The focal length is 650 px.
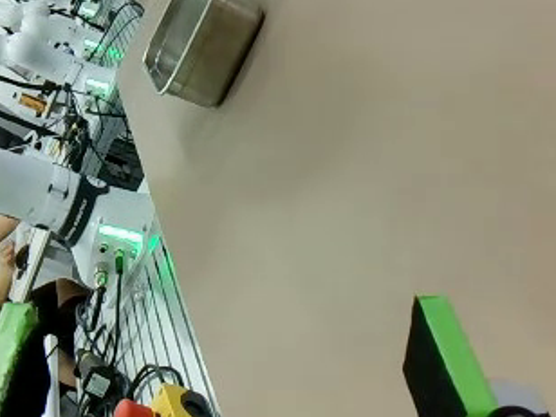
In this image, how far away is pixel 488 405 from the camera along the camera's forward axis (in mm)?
104

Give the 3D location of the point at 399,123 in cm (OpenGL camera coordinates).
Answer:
(6.7, 4.6, -35.2)

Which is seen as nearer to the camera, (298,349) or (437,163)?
(437,163)

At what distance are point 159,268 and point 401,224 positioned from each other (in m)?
0.778

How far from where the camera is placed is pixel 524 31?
0.285 meters

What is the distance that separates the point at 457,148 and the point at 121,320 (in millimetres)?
921

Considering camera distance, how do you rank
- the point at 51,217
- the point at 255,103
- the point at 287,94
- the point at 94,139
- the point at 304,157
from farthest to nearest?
the point at 94,139 > the point at 51,217 > the point at 255,103 > the point at 287,94 > the point at 304,157

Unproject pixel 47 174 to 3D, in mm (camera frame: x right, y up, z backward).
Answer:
(-386, 53, -1051)

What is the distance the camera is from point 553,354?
21.9cm

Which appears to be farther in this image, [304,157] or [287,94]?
[287,94]

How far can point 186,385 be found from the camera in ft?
2.647

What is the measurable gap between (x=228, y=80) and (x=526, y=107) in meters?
0.370

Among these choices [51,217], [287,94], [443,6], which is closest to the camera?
[443,6]

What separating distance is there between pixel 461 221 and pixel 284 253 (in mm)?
150

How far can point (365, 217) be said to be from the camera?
0.351m

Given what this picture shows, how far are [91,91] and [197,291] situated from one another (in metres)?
1.908

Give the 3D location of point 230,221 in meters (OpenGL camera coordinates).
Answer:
(-0.036, -0.010, -0.500)

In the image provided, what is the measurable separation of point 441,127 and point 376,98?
7.1 centimetres

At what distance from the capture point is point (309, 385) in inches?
13.37

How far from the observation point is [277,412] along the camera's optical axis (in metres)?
0.355

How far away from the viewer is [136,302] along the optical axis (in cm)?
109.7

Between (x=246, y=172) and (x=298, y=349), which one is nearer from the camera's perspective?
(x=298, y=349)

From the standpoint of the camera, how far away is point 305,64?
0.483 metres
